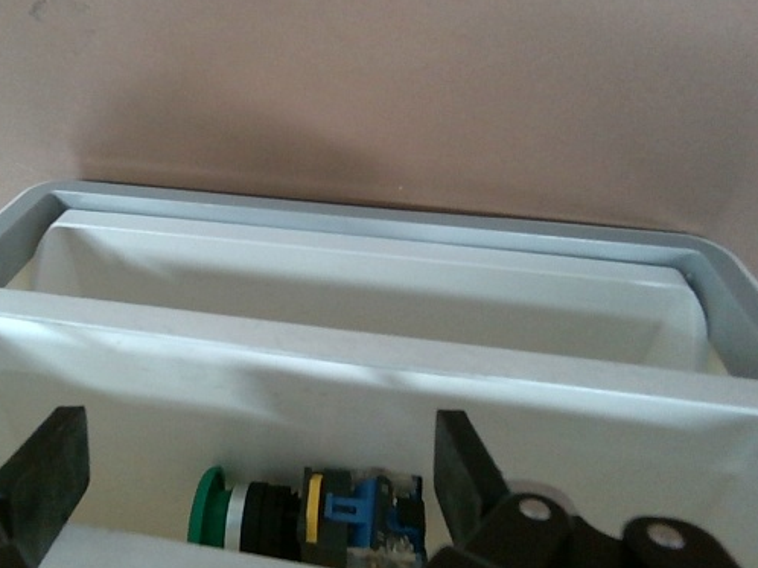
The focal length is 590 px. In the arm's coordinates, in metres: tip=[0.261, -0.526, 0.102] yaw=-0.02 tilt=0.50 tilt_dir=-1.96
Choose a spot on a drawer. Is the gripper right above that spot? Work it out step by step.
Drawer: pixel (309, 366)
Spot straight below the gripper: (276, 389)
Error right in the image ≈ 0.011 m
Error up in the image ≈ 0.014 m
Image right, in the arm's axes = (cos(yaw), sin(yaw)) = (cos(-0.02), sin(-0.02)) = (1.000, -0.020)
Image up, in the arm's axes = (-sin(yaw), cos(yaw)) = (0.020, 1.000)
Move = error right * image right + error up * image up = 0.011 * (1.000, -0.020) + 0.014 * (0.020, 1.000) = (0.011, 0.014) m
Target = tip + move = (0.261, -0.526) + (0.011, 0.014) = (0.272, -0.512) m
Length of the move = sqrt(0.011^2 + 0.014^2) = 0.018 m
Lined up (within 0.02 m)? 0.018 < 0.02, so yes
